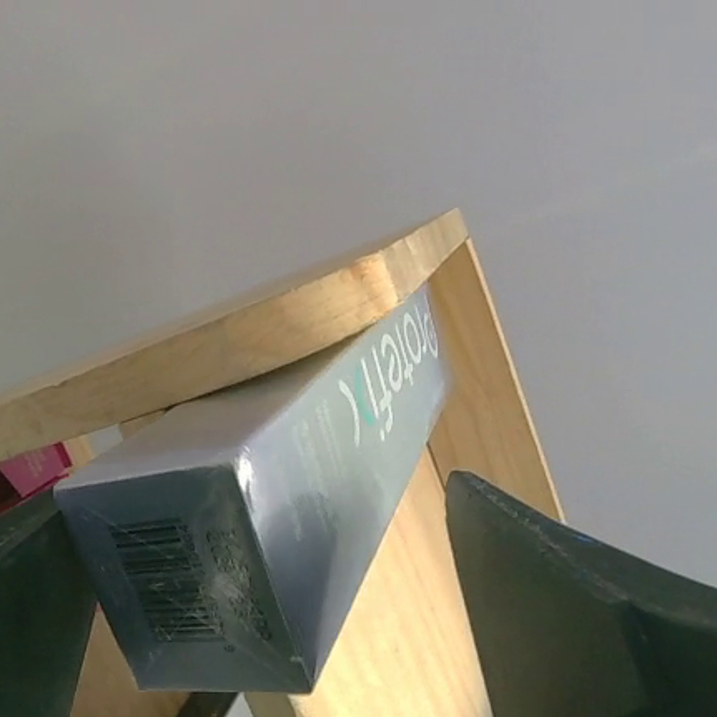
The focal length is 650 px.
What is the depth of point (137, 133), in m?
0.437
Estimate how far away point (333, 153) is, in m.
0.421
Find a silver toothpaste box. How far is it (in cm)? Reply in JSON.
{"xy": [228, 524], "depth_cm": 10.3}
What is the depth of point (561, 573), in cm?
8.9
